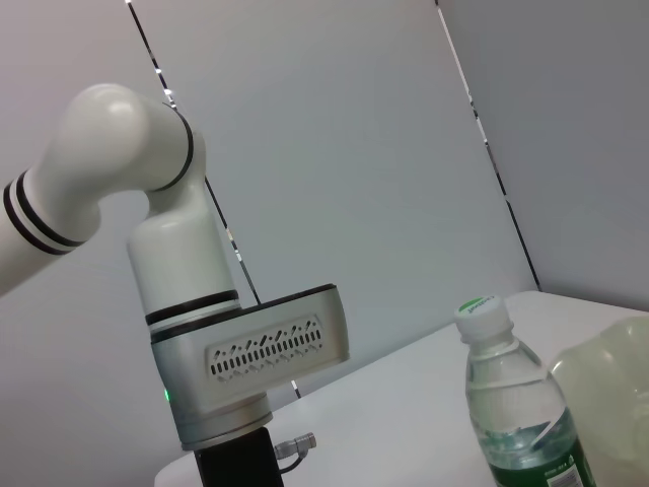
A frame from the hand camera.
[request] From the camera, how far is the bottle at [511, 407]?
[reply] 37.3 cm
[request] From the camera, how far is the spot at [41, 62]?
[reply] 79.5 cm
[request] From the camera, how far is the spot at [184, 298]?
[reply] 38.7 cm
